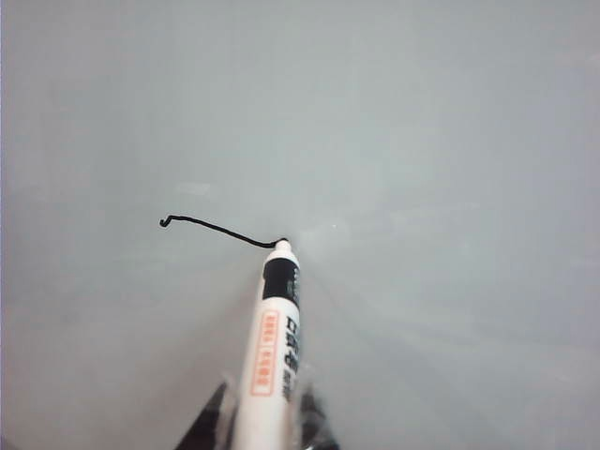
From the viewpoint of this photo, the point at [269, 352] is eleven centimetres away.
From the viewpoint of this photo, the point at [214, 20] is twenty centimetres away.
The vector from the point at [269, 352] to the point at [214, 20] has a length of sixteen centimetres.
